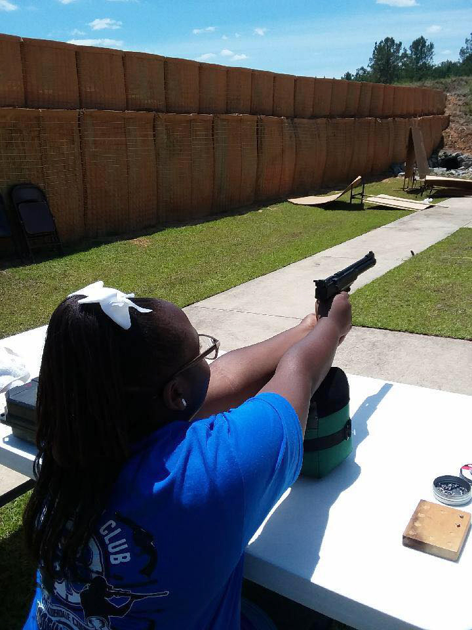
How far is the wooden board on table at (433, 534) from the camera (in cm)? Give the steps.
Endpoints: (409, 521), (466, 540)
Actual size ≈ 15.0 cm
Apparent size = √((466 − 409)² + (540 − 521)²) = 60 px
Focal length ≈ 560 px
Depth = focal length × actual size ÷ apparent size = 560 × 15.0 ÷ 60 = 140.0 cm
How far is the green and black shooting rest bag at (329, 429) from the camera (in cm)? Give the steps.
Endpoints: (333, 366), (325, 476)
Actual size ≈ 31.9 cm
Apparent size = √((333 − 325)² + (476 − 366)²) = 110 px
Depth = focal length × actual size ÷ apparent size = 560 × 31.9 ÷ 110 = 162.4 cm
